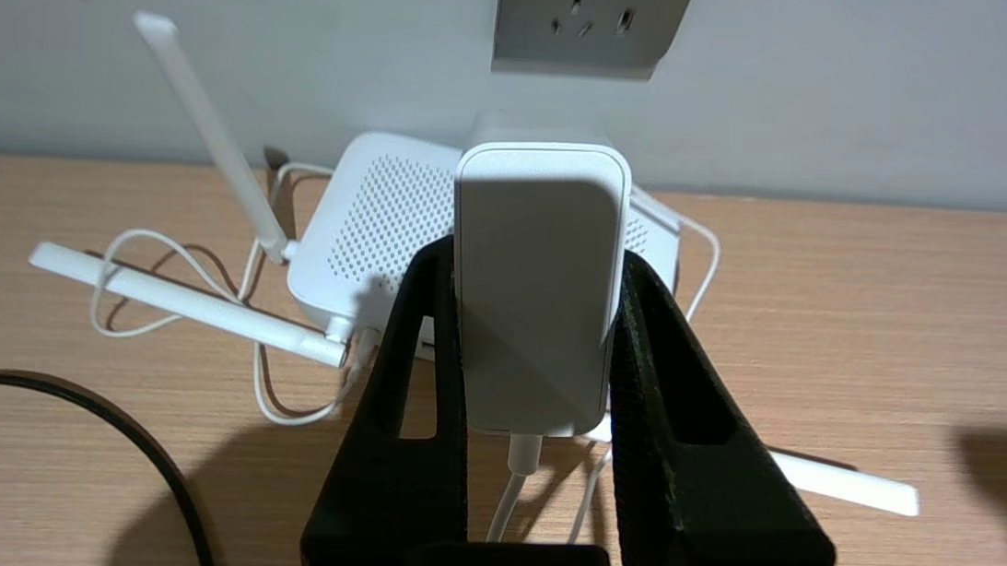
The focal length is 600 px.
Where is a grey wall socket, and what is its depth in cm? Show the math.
Pixel: (596, 12)
Edges: (496, 1), (685, 14)
Apparent span = √((685 − 496)² + (14 − 1)²) = 189 px
True span ≈ 9.1 cm
Distance = focal length × true span ÷ apparent span = 600 × 9.1 ÷ 189 = 28.9 cm
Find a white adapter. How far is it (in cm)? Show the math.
Pixel: (536, 298)
Edges: (455, 285), (619, 290)
Apparent span = √((619 − 455)² + (290 − 285)²) = 164 px
True span ≈ 2.9 cm
Distance = focal length × true span ÷ apparent span = 600 × 2.9 ÷ 164 = 10.6 cm
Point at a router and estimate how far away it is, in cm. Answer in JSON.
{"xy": [376, 223], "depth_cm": 33.4}
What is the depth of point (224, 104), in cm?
32.5
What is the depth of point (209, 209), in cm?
37.9
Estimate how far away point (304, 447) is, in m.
0.316
